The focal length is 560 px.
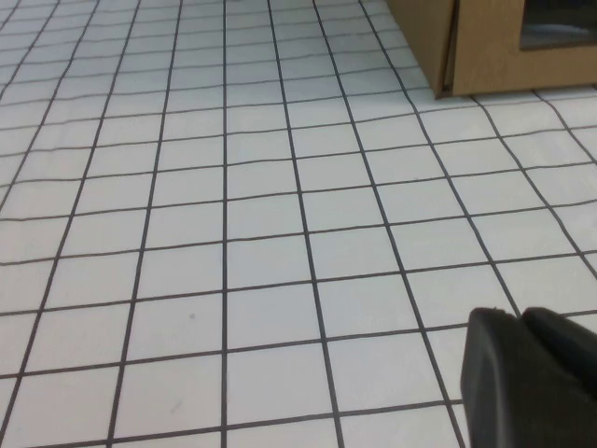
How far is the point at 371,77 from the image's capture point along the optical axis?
1.548ft

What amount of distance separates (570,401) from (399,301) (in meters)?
0.206

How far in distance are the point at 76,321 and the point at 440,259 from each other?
193 mm

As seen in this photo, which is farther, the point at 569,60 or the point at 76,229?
the point at 569,60

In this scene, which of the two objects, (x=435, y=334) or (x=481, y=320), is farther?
(x=435, y=334)

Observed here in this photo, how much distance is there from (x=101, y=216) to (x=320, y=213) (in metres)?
0.135

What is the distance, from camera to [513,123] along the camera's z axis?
407 mm

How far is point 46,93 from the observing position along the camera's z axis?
0.475 meters

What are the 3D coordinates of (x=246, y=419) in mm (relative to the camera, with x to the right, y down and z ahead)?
(-19, 80, 242)

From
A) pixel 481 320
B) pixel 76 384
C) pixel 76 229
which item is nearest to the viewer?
pixel 481 320

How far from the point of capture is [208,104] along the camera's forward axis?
17.74 inches

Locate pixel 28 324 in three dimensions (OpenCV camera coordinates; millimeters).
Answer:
(-133, 47, 288)

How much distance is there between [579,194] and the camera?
0.344 meters

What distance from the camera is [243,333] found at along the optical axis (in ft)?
0.905

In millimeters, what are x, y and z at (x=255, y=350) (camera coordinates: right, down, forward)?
(-18, 57, 268)

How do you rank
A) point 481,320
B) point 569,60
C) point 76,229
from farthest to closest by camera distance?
point 569,60 → point 76,229 → point 481,320

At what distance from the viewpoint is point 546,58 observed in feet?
1.358

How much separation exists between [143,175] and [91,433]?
0.188 metres

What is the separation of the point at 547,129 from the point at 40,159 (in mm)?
356

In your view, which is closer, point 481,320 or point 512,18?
point 481,320

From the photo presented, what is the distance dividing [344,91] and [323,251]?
18.6 cm

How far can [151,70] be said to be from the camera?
0.500m

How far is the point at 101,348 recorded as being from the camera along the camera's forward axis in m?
0.273
